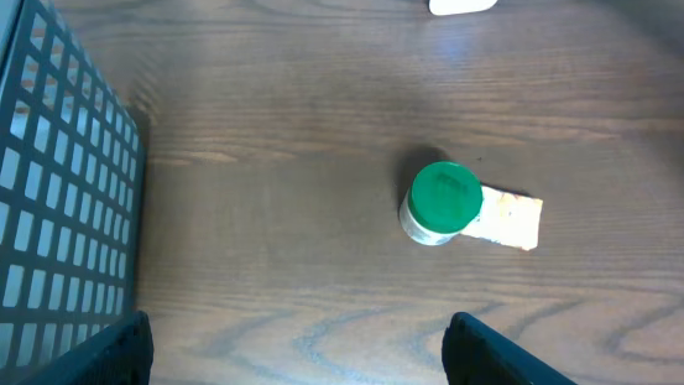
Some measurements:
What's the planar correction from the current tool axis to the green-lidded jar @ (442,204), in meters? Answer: Go 0.135 m to the right and 0.100 m down.
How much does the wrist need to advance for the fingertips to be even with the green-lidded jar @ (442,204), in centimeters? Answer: That'd be 25.5 cm.
